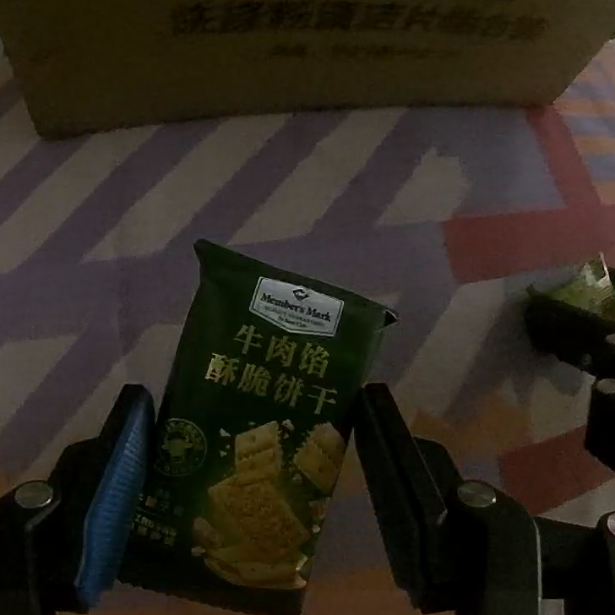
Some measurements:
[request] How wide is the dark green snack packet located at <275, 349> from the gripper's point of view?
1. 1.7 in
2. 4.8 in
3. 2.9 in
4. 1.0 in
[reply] 1
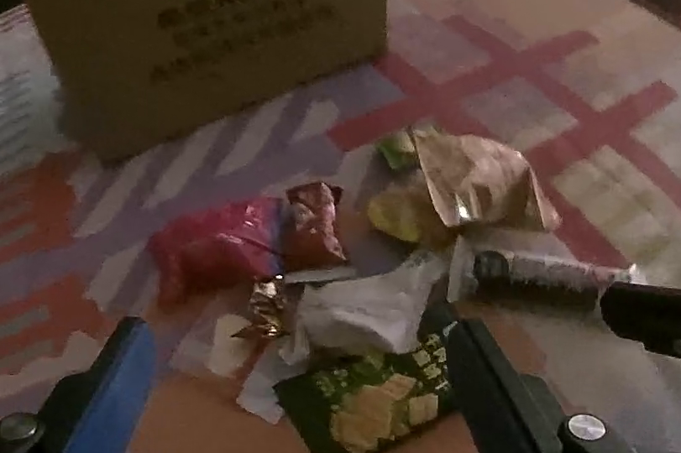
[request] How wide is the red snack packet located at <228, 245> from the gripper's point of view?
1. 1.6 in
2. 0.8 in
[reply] 1
